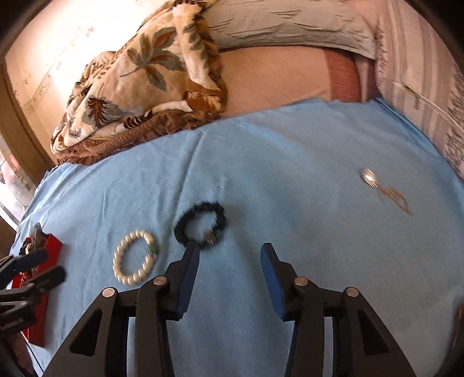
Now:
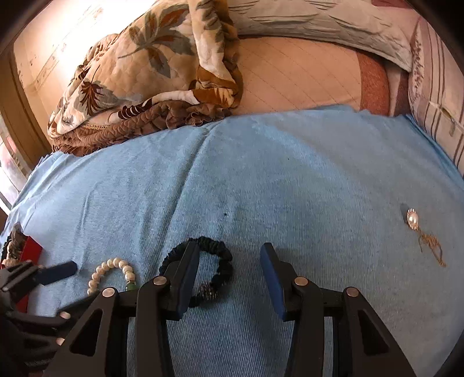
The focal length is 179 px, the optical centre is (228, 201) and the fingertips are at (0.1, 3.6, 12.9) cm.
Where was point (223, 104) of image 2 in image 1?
[212, 109]
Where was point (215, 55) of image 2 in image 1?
[201, 70]
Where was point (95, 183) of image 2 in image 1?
[110, 182]
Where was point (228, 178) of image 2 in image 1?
[221, 165]
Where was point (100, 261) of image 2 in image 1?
[123, 236]
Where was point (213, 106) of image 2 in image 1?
[204, 112]
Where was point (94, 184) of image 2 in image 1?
[110, 183]
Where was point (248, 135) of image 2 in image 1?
[235, 133]
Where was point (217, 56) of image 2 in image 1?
[204, 71]
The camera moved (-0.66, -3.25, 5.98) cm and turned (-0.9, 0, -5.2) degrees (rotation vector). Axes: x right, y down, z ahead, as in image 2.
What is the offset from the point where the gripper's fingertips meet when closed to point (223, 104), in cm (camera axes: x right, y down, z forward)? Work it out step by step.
In image 1: (212, 109)
Lens distortion: too large to triangulate
Depth ≈ 28.3 cm
Right of the camera ≈ -0.9 cm
Down from the camera ≈ -17.2 cm
From the fingertips = (right, down, depth) - fingertips = (-0.9, -17.2, 28.3) - (0.1, 3.6, 12.9) = (-1.0, -20.8, 15.4) cm
Would the fingertips close on that exact spot? no
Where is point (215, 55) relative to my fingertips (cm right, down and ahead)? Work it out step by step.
In image 1: (201, 70)
Lens distortion: too large to triangulate
Depth ≈ 20.0 cm
Right of the camera ≈ -2.1 cm
Down from the camera ≈ -21.7 cm
From the fingertips = (right, down, depth) - fingertips = (-2.1, -21.7, 20.0) - (0.1, 3.6, 12.9) = (-2.2, -25.3, 7.1) cm
Would the fingertips close on that exact spot? no
